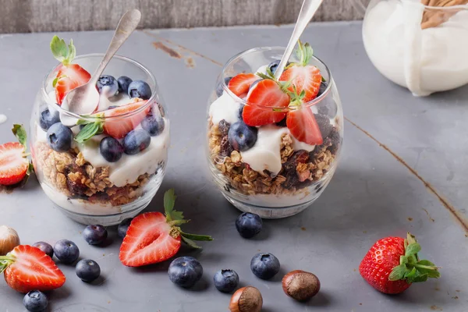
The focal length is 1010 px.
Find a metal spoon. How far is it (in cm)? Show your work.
Pixel: (89, 90)
Edges: (67, 122), (136, 9)
Apparent size = √((136 - 67)² + (122 - 9)²) = 132 px
Physical size ≈ 7.4 cm
Depth = focal length · physical size / apparent size = 1010 · 7.4 / 132 = 56.6 cm
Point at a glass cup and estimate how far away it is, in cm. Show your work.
Pixel: (274, 147)
Edges: (255, 48), (283, 217)
Apparent size = √((283 - 255)² + (217 - 48)²) = 171 px
Physical size ≈ 9.7 cm
Depth = focal length · physical size / apparent size = 1010 · 9.7 / 171 = 57.3 cm
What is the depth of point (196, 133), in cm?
67.3
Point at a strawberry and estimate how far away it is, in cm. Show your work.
Pixel: (156, 235)
Edges: (120, 260), (183, 218)
Apparent size = √((183 - 120)² + (260 - 218)²) = 76 px
Physical size ≈ 4.3 cm
Depth = focal length · physical size / apparent size = 1010 · 4.3 / 76 = 57.1 cm
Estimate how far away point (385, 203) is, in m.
0.627
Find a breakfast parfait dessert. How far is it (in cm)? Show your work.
Pixel: (100, 139)
Edges: (92, 54), (108, 223)
Apparent size = √((108 - 92)² + (223 - 54)²) = 170 px
Physical size ≈ 9.5 cm
Depth = focal length · physical size / apparent size = 1010 · 9.5 / 170 = 56.4 cm
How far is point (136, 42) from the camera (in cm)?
75.4
